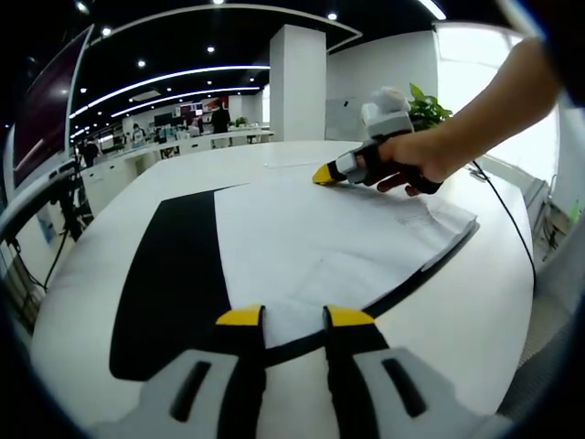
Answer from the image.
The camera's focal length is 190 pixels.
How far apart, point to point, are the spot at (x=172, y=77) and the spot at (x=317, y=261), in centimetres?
578 cm.
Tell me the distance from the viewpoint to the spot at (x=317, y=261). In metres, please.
0.16 m.
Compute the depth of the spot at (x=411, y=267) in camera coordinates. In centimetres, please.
15 cm.
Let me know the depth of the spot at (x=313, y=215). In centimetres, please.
23 cm.
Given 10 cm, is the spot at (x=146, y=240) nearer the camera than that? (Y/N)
N.
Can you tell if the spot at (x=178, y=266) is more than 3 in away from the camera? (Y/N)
Y.
